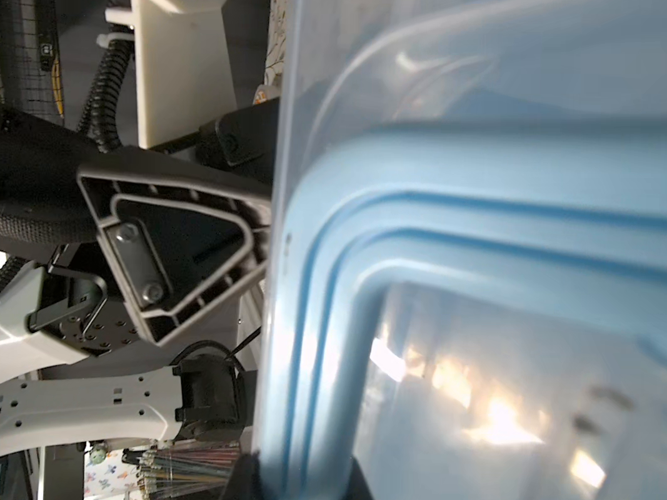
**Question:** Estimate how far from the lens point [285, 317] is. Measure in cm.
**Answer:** 7.2 cm

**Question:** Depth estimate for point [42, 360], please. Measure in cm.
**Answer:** 27.0 cm

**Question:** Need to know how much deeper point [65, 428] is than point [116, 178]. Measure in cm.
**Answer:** 26.5 cm

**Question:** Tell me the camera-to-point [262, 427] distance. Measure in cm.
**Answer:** 7.7 cm

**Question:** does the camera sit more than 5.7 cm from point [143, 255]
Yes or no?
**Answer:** Yes

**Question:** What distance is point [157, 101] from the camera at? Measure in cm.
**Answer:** 16.9 cm

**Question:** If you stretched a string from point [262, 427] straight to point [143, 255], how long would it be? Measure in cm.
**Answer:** 8.6 cm

